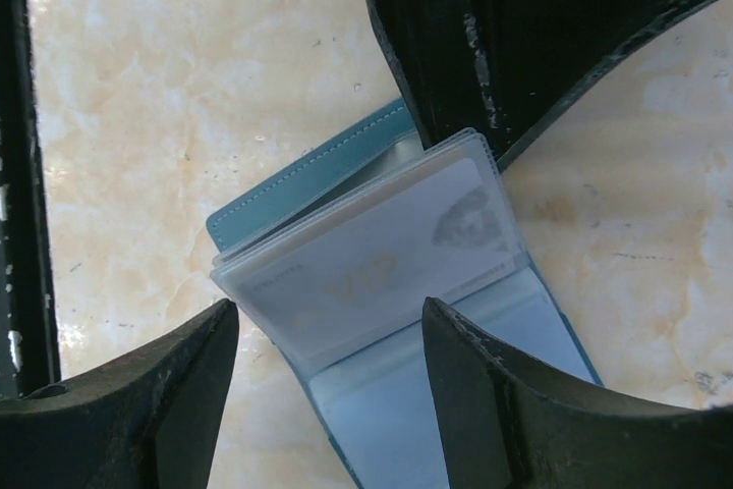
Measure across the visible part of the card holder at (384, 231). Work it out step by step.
True size ≈ 10.0 cm
Edge pixels: (296, 374), (514, 224)
Size in the image = sqrt((514 - 296)^2 + (374 - 224)^2) = 265 px
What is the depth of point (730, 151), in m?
0.158
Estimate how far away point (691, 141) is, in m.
0.159
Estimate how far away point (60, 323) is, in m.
0.190
